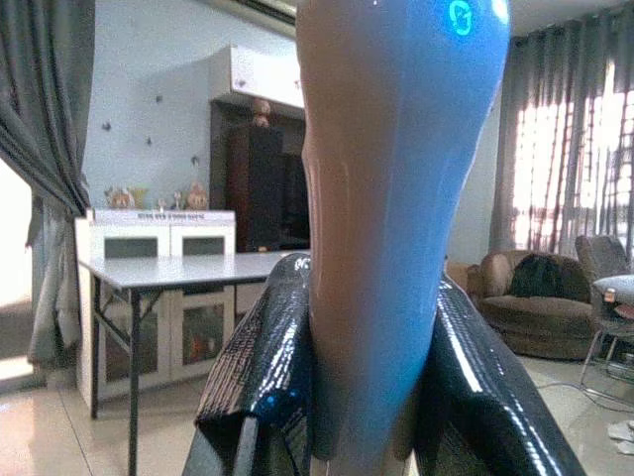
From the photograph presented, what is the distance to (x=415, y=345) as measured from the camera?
0.201ft

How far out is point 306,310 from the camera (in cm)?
6.9

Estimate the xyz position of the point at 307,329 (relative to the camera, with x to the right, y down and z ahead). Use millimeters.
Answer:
(-2, 15, 67)

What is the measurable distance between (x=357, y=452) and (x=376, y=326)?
2.5 cm

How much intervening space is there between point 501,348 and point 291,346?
1.27 inches

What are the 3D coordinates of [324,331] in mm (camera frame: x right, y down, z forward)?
(1, 14, 63)

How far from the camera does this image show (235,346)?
0.208 feet

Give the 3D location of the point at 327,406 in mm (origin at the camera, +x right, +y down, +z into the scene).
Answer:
(1, 28, 67)

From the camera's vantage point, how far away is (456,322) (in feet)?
0.21

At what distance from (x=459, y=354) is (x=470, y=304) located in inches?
0.52

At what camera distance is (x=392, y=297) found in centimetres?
5.7

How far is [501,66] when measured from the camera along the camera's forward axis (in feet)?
0.20

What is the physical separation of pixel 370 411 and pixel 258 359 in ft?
0.07

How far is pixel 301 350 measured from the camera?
0.205 ft

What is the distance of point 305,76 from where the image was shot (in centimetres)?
6.1

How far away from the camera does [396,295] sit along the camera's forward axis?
0.06 m

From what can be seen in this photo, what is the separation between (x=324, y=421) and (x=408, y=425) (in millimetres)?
14
